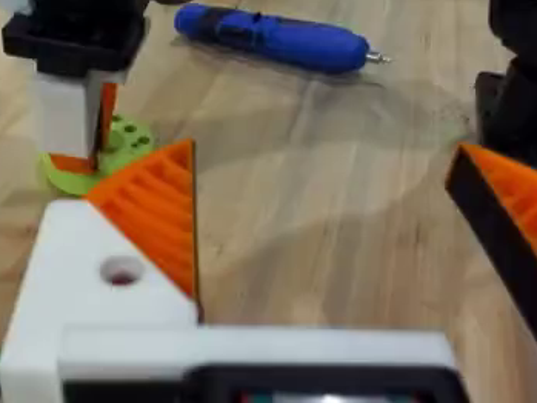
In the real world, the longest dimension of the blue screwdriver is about 232 millimetres.
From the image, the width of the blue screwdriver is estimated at 42 millimetres.
